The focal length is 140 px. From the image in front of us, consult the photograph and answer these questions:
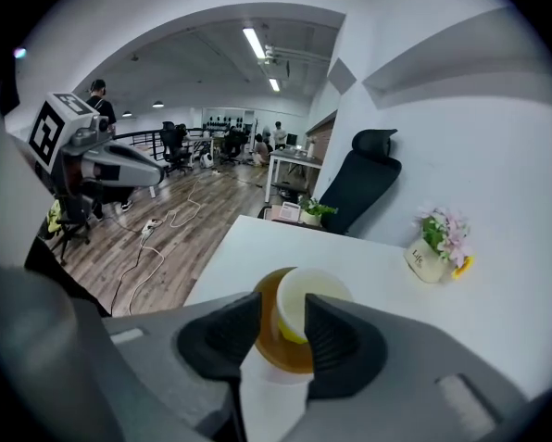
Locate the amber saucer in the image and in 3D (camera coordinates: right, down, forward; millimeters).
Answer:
(274, 349), at (-3, 120, 102)

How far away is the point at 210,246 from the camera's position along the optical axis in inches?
49.36

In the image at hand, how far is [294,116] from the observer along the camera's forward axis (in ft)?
13.748

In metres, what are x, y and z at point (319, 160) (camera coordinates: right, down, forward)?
(0.686, -0.977, 2.098)

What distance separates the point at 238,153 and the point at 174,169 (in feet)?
5.933

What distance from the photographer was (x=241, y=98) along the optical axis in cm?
407.0

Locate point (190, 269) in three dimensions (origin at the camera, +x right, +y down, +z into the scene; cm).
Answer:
(-69.4, 38.2, 100.3)

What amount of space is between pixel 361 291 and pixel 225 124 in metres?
6.124

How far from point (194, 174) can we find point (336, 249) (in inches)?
134.90

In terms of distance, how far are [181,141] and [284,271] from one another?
11.909 feet

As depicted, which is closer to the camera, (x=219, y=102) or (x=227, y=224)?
(x=227, y=224)

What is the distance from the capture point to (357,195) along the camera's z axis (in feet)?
2.053

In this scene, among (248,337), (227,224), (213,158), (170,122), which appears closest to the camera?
(248,337)

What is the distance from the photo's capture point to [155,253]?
40.92 inches

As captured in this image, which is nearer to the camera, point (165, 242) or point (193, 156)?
point (165, 242)

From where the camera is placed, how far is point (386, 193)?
0.566m

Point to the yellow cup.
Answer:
[294,298]

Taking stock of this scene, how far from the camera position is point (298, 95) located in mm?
3786

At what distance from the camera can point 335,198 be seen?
814mm
